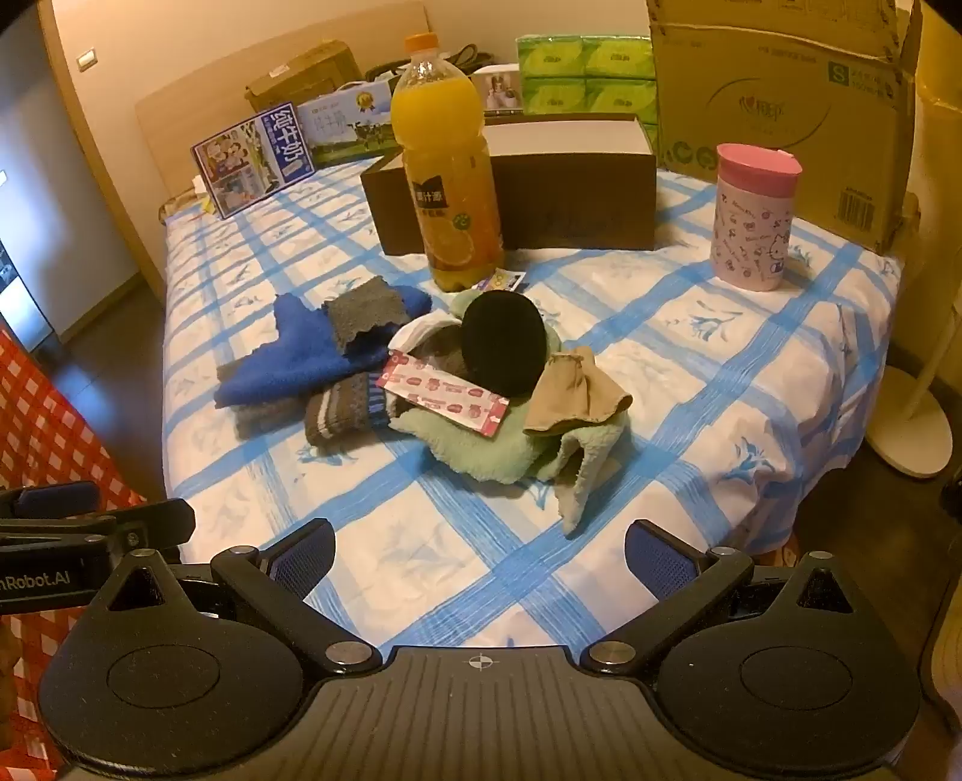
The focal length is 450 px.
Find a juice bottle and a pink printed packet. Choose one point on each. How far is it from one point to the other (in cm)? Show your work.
Juice bottle: at (436, 104), depth ≈ 32.8 cm
Pink printed packet: at (412, 378), depth ≈ 31.0 cm
Offset across the image ≈ 25.0 cm
Depth offset = 32.8 − 31.0 = 1.8 cm
Total distance = √(offset across the image² + depth offset²) = √(25.0² + 1.8²) = 25.1 cm
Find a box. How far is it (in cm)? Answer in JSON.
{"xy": [329, 66], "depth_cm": 124.5}
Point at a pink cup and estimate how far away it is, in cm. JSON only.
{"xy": [756, 180], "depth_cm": 31.0}
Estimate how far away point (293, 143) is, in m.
0.93
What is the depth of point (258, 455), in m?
0.35
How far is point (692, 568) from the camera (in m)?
0.09
